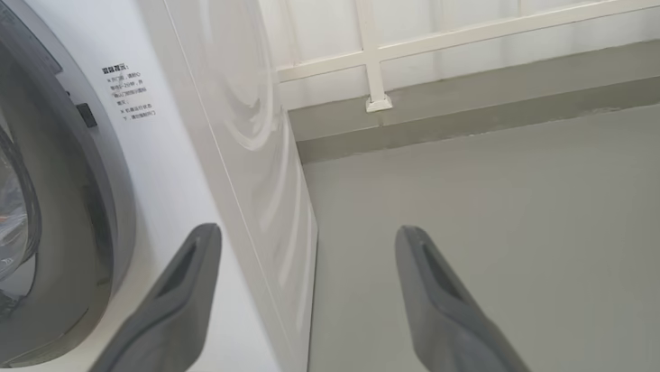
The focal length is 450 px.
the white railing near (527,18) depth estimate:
51.0 inches
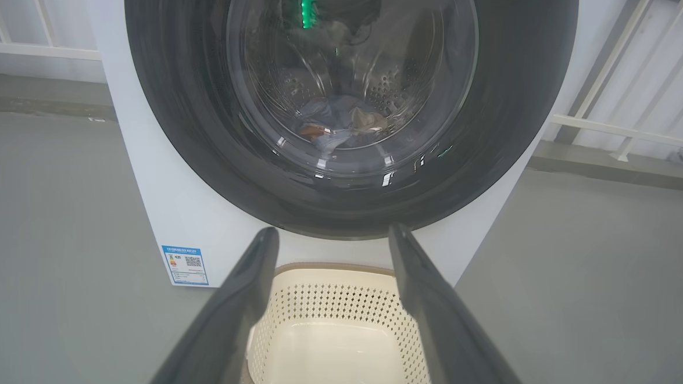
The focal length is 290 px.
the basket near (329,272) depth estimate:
20.6 inches
